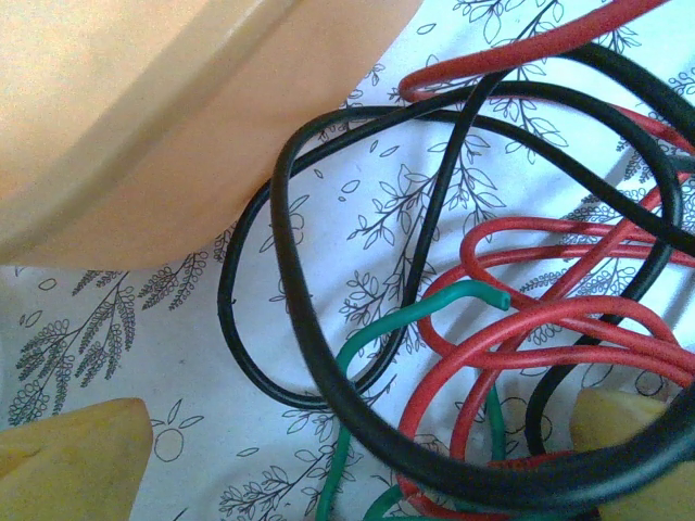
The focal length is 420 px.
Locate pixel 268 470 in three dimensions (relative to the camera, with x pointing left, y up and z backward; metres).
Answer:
(0.021, -0.052, -0.105)

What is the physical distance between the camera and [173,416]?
0.110 meters

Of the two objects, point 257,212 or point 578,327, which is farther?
point 257,212

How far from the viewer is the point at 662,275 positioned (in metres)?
0.101

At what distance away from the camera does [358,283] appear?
109 millimetres

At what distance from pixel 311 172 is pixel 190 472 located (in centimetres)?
8.4

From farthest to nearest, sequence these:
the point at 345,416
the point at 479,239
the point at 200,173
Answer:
1. the point at 479,239
2. the point at 200,173
3. the point at 345,416

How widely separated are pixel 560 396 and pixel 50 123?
15.9cm

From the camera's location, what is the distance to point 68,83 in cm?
12.5

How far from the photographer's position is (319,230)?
0.370 feet

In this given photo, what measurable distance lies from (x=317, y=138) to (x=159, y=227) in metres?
0.053

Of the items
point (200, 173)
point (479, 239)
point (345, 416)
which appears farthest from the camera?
point (479, 239)

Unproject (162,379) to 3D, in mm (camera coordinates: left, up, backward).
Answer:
(50, -31, -112)

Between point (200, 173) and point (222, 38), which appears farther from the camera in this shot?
point (200, 173)

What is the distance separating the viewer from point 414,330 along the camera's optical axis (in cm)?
10.6

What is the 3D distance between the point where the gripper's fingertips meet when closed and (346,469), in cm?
1.9

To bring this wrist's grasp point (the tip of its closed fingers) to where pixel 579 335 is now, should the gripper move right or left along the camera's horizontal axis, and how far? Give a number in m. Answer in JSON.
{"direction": "right", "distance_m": 0.053}

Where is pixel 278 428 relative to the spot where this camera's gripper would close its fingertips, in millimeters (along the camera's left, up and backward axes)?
(20, -8, -13)

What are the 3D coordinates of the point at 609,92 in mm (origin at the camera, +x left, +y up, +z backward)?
(-67, 44, -109)

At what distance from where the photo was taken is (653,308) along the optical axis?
10.0 centimetres

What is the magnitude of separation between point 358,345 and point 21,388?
9.8cm

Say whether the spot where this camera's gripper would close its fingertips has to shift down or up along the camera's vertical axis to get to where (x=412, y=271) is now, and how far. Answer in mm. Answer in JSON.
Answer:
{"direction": "up", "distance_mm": 32}

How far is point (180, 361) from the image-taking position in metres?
0.112

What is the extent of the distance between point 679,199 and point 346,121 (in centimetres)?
7.7

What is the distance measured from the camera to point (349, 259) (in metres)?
0.111

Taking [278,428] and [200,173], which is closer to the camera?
[200,173]

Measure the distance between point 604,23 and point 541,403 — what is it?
0.077m
